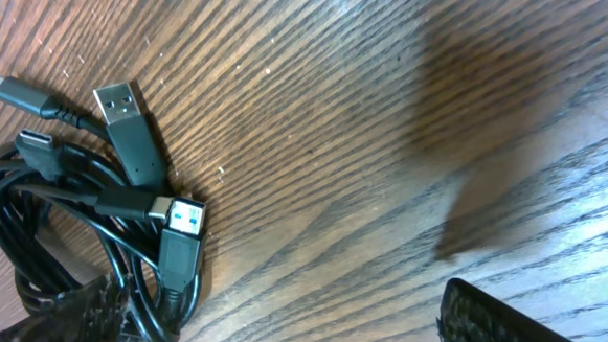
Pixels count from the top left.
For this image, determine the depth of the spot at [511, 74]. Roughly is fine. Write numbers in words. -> three inches
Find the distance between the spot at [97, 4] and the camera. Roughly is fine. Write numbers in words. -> four inches
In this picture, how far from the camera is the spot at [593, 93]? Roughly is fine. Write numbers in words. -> three inches
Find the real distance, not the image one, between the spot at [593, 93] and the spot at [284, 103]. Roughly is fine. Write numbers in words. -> three inches
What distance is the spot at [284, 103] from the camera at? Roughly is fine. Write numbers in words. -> four inches
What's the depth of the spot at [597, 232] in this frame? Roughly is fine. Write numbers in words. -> four inches
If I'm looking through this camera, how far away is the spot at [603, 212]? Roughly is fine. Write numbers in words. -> three inches
